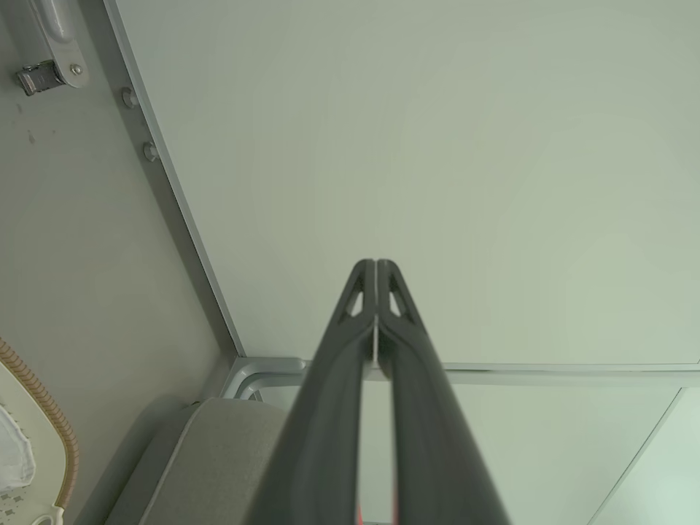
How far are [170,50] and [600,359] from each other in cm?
105.6

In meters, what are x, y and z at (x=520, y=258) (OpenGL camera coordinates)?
(0.332, 0.008, -0.671)

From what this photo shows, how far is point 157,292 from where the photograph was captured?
731 mm

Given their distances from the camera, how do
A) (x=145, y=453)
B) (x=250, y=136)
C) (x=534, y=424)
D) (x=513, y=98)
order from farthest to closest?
(x=534, y=424), (x=145, y=453), (x=250, y=136), (x=513, y=98)

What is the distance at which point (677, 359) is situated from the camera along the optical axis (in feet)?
2.484

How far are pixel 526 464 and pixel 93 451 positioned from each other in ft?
3.568

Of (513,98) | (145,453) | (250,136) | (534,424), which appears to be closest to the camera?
(513,98)

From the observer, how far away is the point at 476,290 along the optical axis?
0.731 meters

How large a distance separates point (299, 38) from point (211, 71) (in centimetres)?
15.4

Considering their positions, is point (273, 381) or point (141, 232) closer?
point (141, 232)

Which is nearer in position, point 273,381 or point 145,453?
point 145,453

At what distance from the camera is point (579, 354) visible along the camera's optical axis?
0.789 m

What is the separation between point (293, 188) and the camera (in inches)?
25.88

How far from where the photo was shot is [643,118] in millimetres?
495

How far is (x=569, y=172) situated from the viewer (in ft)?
1.842

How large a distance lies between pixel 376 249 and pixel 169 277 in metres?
0.448

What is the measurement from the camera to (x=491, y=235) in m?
0.654

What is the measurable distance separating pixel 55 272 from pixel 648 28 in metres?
0.904

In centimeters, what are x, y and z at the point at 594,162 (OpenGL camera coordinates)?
(39.8, 16.3, -54.5)

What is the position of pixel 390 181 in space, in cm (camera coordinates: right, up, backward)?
(7.4, 14.5, -62.5)

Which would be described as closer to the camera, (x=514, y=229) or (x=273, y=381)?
(x=514, y=229)

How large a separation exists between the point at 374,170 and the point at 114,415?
24.38 inches

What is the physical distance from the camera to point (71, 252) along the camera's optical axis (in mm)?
546
